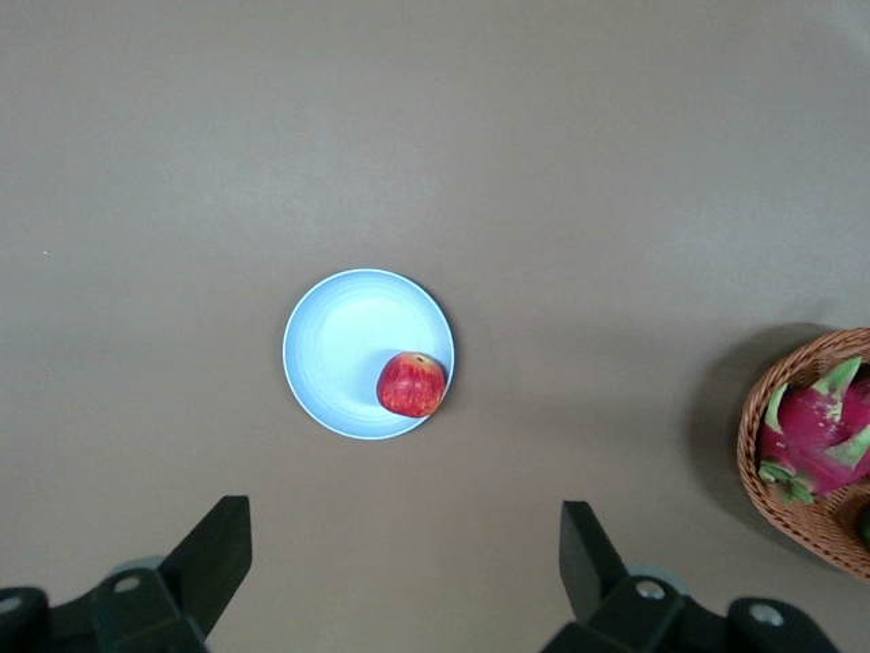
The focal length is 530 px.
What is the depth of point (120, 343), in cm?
64.8
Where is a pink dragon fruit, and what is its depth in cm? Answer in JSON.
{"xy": [813, 442], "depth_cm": 50.7}
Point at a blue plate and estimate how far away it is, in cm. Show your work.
Pixel: (358, 319)
Edges: (283, 354), (453, 354)
Span in pixels = 453 - 283 = 170 px
Physical span ≈ 19.7 cm
Depth = focal length * physical span / span in pixels = 530 * 19.7 / 170 = 61.4 cm
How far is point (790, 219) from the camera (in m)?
0.582
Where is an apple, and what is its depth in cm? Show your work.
Pixel: (412, 381)
Edges: (381, 374), (442, 394)
Span in pixels = sqrt((442 - 381)^2 + (394 - 374)^2) = 64 px
Physical span ≈ 7.0 cm
Depth = focal length * physical span / span in pixels = 530 * 7.0 / 64 = 58.0 cm
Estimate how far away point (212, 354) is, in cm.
64.3
